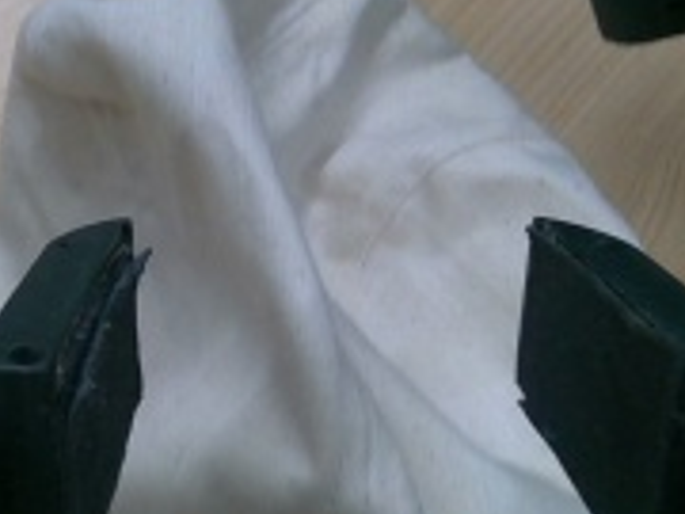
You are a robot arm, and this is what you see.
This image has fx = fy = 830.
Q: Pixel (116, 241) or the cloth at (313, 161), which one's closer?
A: pixel (116, 241)
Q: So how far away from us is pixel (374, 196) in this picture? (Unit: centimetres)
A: 24.6 cm
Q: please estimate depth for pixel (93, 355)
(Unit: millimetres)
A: 77 mm
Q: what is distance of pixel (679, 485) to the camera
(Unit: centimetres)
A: 7.6 cm
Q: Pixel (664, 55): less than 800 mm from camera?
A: yes
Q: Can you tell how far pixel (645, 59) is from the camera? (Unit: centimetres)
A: 34.3 cm
